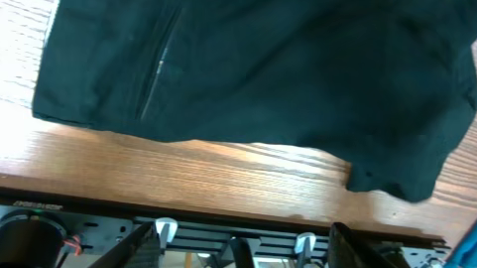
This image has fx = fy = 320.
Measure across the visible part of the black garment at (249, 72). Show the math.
Actual size: about 44.2 cm
Edges: (40, 72), (475, 72)
Size in the image = 475 - 40 = 435 px
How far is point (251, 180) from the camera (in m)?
0.40
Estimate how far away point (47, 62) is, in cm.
25.7
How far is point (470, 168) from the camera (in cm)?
47.4
